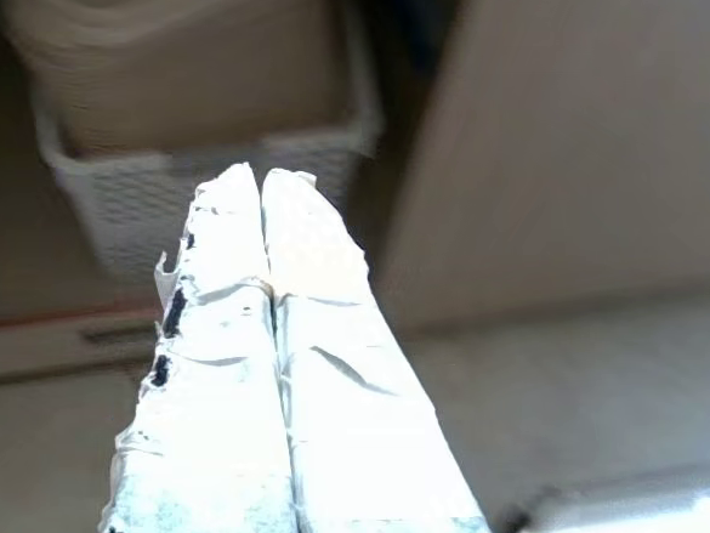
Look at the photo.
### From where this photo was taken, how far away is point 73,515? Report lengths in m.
Roughly 0.689 m

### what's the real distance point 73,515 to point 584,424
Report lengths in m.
Roughly 0.492 m

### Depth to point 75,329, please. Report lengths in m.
Roughly 0.667 m

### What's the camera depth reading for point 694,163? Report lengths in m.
Roughly 0.651 m

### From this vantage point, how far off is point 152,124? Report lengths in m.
Roughly 0.571 m

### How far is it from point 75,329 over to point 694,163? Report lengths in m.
Roughly 0.514 m

